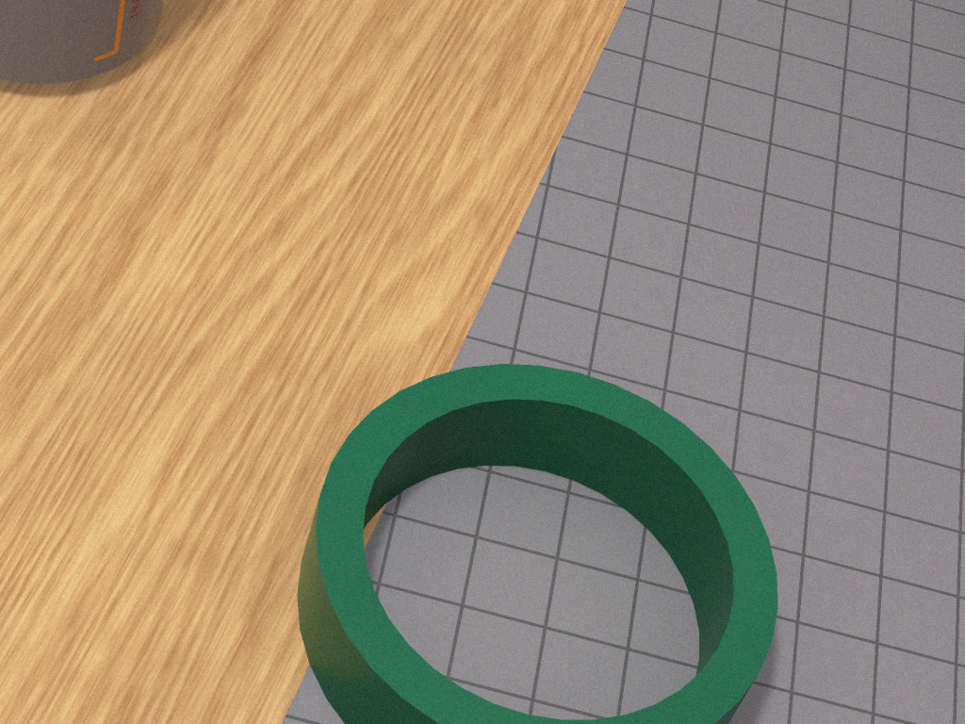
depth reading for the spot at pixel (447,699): 16.7 inches.
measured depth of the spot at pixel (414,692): 16.7 inches.
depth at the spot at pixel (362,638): 16.9 inches.
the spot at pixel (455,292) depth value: 20.5 inches.
